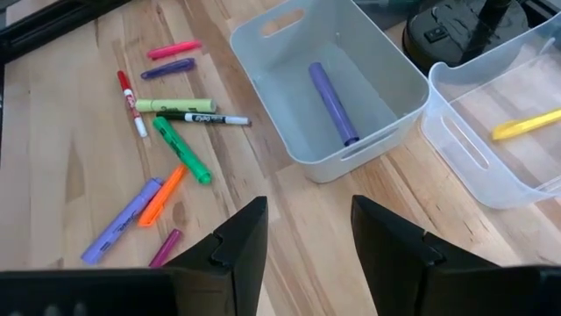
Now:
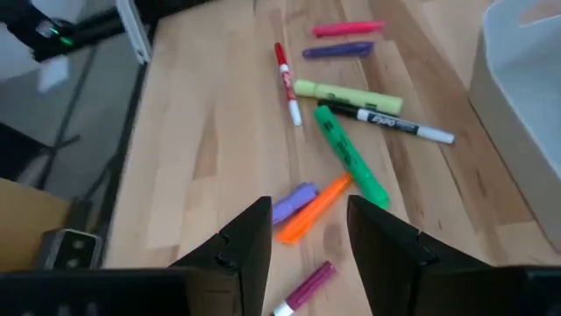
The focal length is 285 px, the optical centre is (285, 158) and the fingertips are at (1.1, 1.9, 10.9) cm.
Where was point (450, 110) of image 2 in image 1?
[247, 100]
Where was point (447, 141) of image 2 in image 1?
[245, 123]
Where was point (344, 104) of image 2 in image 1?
[175, 112]
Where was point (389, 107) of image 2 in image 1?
[204, 107]
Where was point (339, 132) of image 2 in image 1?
[171, 134]
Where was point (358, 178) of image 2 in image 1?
[187, 165]
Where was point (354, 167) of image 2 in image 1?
[183, 157]
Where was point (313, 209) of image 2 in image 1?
[161, 196]
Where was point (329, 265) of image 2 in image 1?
[175, 231]
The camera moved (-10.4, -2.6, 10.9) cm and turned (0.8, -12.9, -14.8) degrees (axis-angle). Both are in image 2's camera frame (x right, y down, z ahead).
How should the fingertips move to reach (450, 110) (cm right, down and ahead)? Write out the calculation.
In image 1: (247, 100)
Lens distortion: small
Without the rotation = (247, 100) rotated by (-0.8, 12.9, 14.8) degrees = (326, 105)
Shift in x = 326 - 450 = -124 px
Pixels from centre = 326 - 285 = 41 px
Depth = (focal length * move right - pixels from centre * move ahead) / shift = (285 * (-10.4) - 41 * 10.9) / (-124) = (-2964 - 446.9) / (-124) = -3410.9 / (-124) = 27.5 cm
Right of the camera = (x - centre x) * depth / focal length = (450 - 285) * 27.5 / 285 = 15.9 cm
Down from the camera = (y - centre y) * depth / focal length = (110 - 158) * 27.5 / 285 = -4.6 cm
Offset = (right, down, depth) - fingertips = (15.9, -4.6, 27.5) - (1.1, 1.9, 10.9) = (14.8, -6.5, 16.6) cm
If I closed now, would that point be between the fingertips? no
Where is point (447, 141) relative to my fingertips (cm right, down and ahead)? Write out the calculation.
In image 1: (245, 123)
Lens distortion: small
Without the rotation = (245, 123) rotated by (-0.8, 12.9, 14.8) degrees = (319, 126)
Shift in x = 319 - 447 = -128 px
Pixels from centre = 319 - 285 = 34 px
Depth = (focal length * move right - pixels from centre * move ahead) / shift = (285 * (-10.4) - 34 * 10.9) / (-128) = (-2964 - 370.6) / (-128) = -3334.6 / (-128) = 26.1 cm
Right of the camera = (x - centre x) * depth / focal length = (447 - 285) * 26.1 / 285 = 14.8 cm
Down from the camera = (y - centre y) * depth / focal length = (141 - 158) * 26.1 / 285 = -1.6 cm
Offset = (right, down, depth) - fingertips = (14.8, -1.6, 26.1) - (1.1, 1.9, 10.9) = (13.7, -3.5, 15.2) cm
If I closed now, would that point be between the fingertips? no
